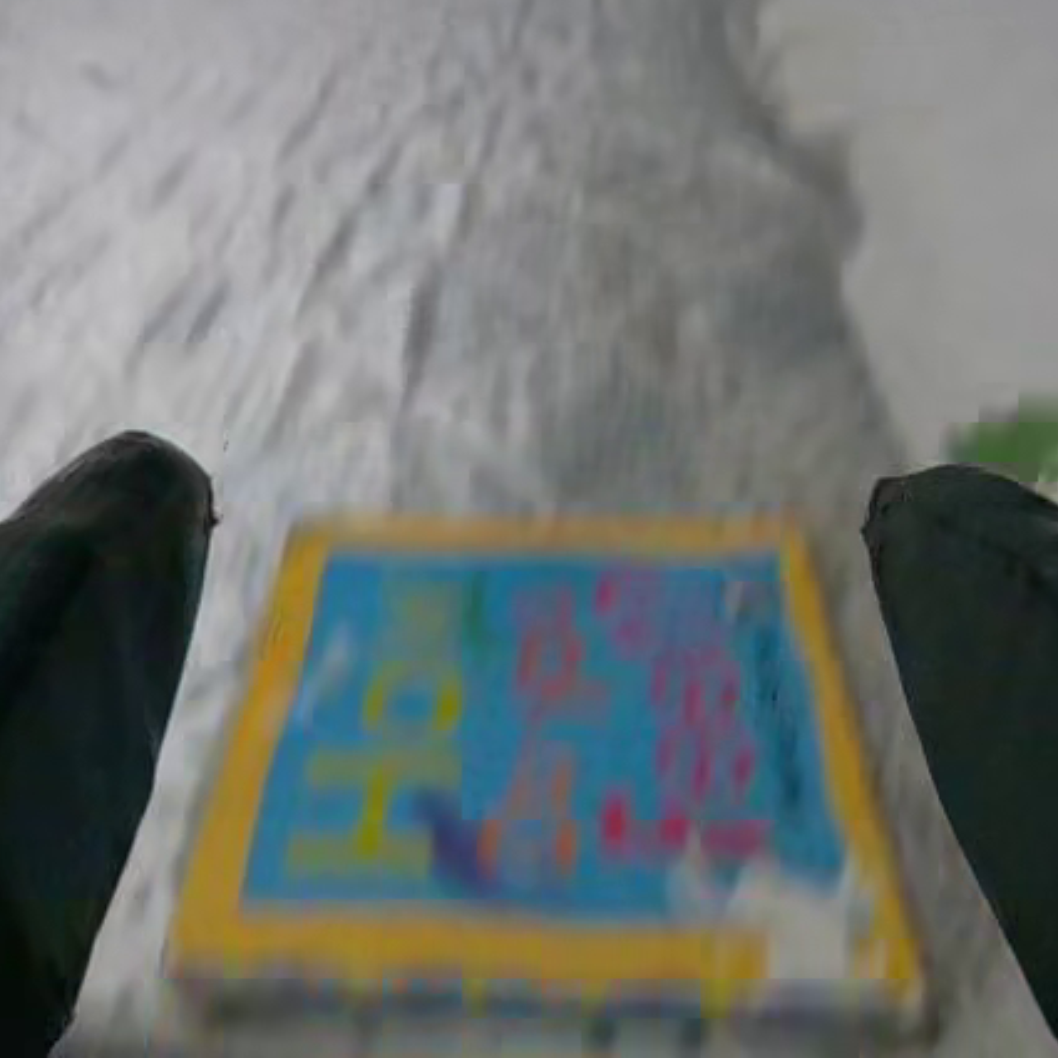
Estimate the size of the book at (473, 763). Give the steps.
Physical span: about 19.2 cm
Opposite edges: (223, 756), (866, 775)
Span in the image = sqrt((866 - 223)^2 + (775 - 756)^2) = 643 px
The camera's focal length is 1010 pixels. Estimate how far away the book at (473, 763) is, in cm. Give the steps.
Distance = focal length * physical span / span in the image = 1010 * 19.2 / 643 = 30.2 cm
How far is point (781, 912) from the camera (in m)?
0.263
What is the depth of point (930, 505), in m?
0.092
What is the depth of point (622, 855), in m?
0.279
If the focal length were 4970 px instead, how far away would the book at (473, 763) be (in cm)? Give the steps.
Distance = focal length * physical span / span in the image = 4970 * 19.2 / 643 = 148.4 cm
